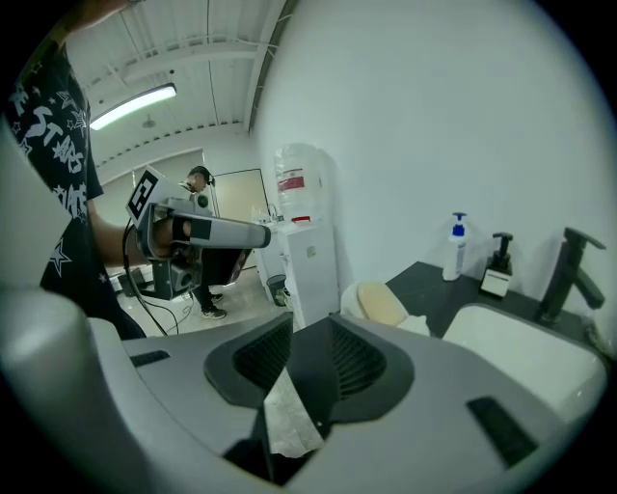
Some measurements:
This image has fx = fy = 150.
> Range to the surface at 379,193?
Depth: 0.501 m.
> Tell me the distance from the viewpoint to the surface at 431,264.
That's 0.368 m.
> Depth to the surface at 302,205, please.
Around 0.786 m.
